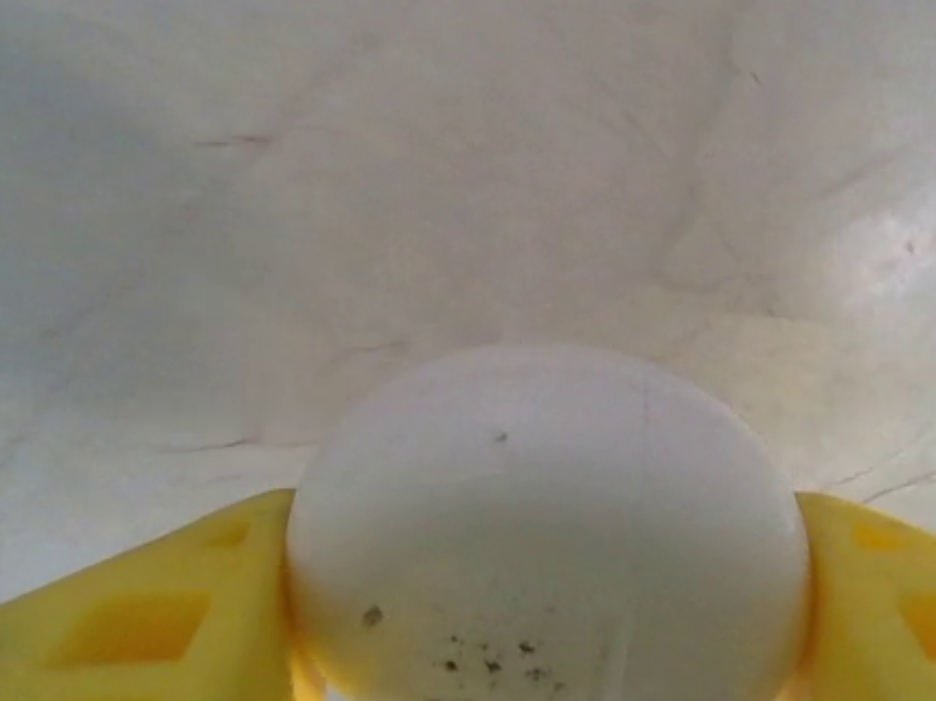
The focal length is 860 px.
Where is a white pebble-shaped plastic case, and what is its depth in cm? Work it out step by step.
Location: (549, 544)
Edges: (288, 541), (805, 548)
Size in the image = sqrt((805 - 288)**2 + (548 - 541)**2) = 517 px
Actual size ~ 4.6 cm
Distance from the camera = focal length * actual size / size in the image = 860 * 4.6 / 517 = 7.7 cm
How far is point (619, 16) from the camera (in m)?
0.092
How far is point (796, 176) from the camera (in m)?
0.097
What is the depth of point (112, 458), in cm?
11.1
